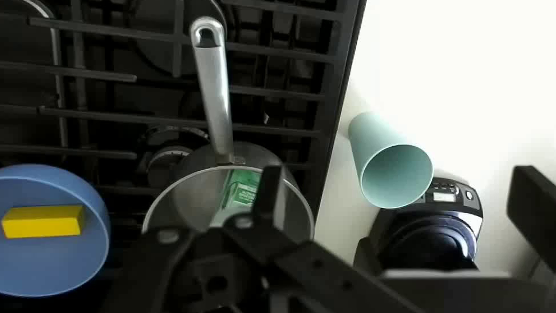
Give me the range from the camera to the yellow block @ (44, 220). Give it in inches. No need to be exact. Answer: Its depth is about 20 in.
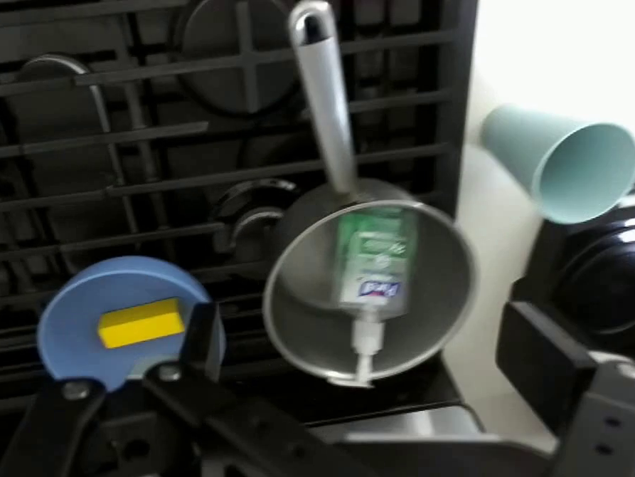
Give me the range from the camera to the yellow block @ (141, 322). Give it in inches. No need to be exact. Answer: Its depth is about 21 in.
